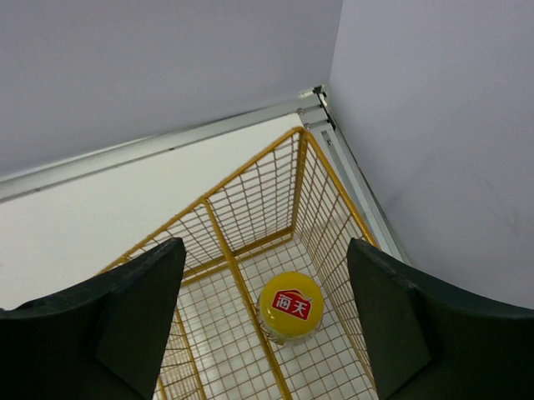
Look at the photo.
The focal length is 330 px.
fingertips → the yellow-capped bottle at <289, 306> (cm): 4.4
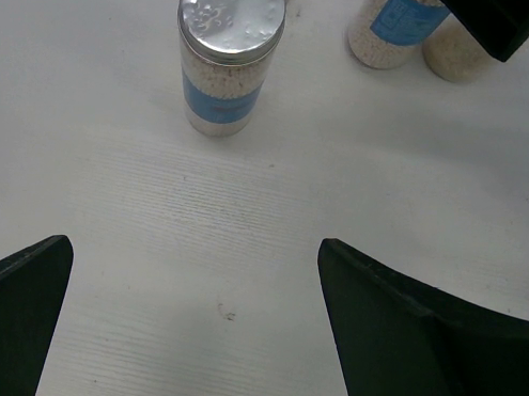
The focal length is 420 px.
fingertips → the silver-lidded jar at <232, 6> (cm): 13.5
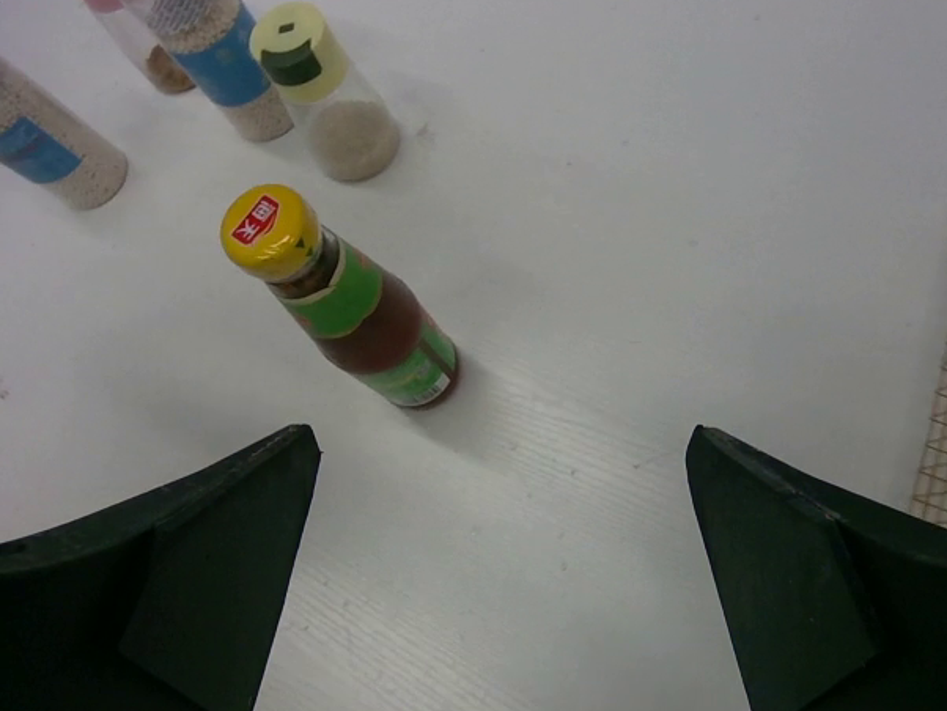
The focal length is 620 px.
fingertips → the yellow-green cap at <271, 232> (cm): 11.4
